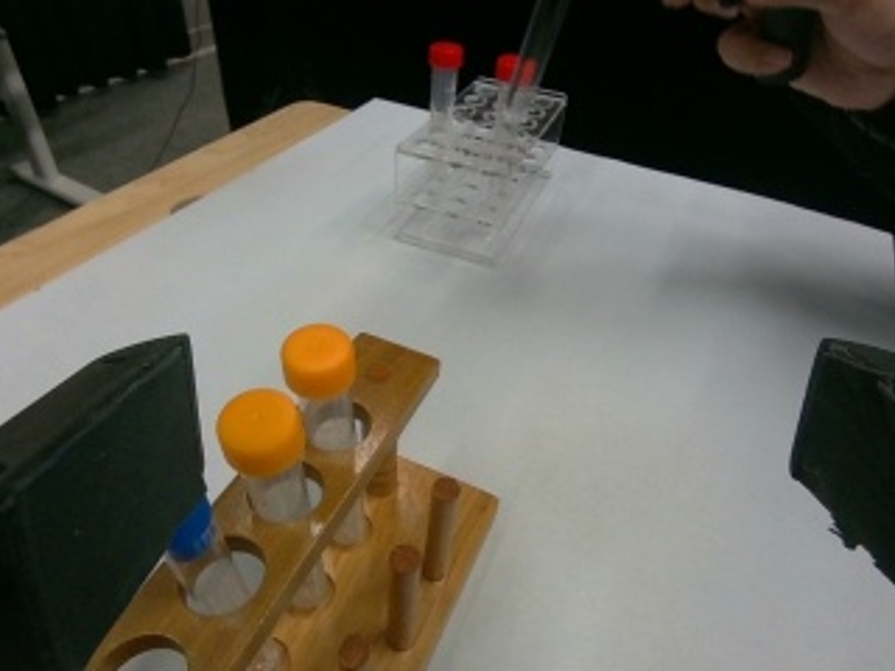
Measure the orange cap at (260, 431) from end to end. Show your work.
True size: about 2.2 cm
Endpoints: (247, 391), (275, 474)
Apparent size = sqrt((275 - 247)^2 + (474 - 391)^2) = 88 px
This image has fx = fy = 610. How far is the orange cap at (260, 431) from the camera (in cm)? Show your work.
Distance = focal length * true size / apparent size = 610 * 2.2 / 88 = 15.2 cm
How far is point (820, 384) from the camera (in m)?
0.078
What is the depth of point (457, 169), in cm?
41.3
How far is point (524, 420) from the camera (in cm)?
32.4
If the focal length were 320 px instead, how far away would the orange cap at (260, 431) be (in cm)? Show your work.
Distance = focal length * true size / apparent size = 320 * 2.2 / 88 = 8.0 cm
